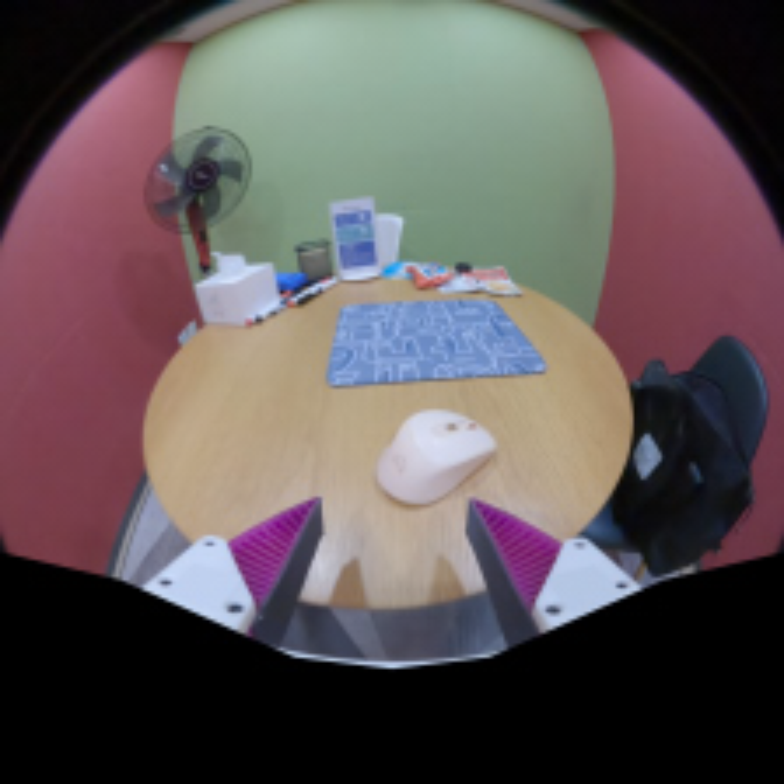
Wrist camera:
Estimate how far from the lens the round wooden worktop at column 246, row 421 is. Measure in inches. The round wooden worktop at column 246, row 421 sits about 13.1 in away.
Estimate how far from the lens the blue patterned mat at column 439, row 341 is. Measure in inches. The blue patterned mat at column 439, row 341 sits about 17.7 in away.
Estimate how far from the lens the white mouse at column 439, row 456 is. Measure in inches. The white mouse at column 439, row 456 sits about 9.3 in away.
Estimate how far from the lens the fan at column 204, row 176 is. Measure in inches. The fan at column 204, row 176 sits about 27.5 in away.
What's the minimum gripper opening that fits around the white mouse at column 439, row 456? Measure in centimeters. 9.6 cm wide.
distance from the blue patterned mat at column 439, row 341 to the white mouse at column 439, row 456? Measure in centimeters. Approximately 25.0 cm.
